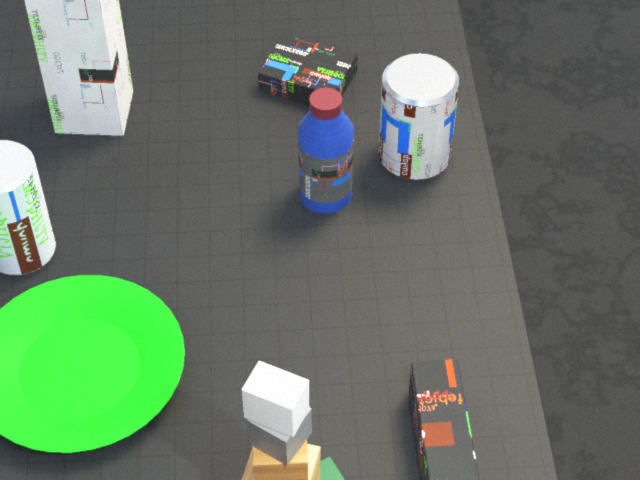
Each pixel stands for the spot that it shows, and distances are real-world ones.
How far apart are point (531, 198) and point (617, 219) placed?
162 mm

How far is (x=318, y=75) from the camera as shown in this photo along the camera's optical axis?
1.33 m

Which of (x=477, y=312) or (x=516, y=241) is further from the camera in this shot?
(x=516, y=241)

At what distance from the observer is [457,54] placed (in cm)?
139.1

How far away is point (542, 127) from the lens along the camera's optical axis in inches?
97.35

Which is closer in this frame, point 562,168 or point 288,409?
point 288,409

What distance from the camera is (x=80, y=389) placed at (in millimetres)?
1104

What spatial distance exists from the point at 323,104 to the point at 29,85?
15.04 inches

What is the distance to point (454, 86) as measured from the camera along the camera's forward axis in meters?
1.20

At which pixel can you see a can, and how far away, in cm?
(417, 116), 119.7 cm

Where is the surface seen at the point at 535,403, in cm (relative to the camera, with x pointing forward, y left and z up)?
(109.8, -18.8, -14.3)

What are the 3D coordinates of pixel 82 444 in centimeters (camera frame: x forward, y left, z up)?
(105.4, 19.9, -17.2)

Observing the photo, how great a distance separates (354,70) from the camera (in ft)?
4.47

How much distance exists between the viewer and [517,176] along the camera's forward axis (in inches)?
94.03

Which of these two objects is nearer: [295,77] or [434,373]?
[434,373]

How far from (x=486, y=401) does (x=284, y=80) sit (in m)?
0.42

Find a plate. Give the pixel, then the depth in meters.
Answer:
(85, 362), 1.123 meters

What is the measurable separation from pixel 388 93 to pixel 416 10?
275 mm

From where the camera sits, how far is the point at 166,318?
113.8 cm
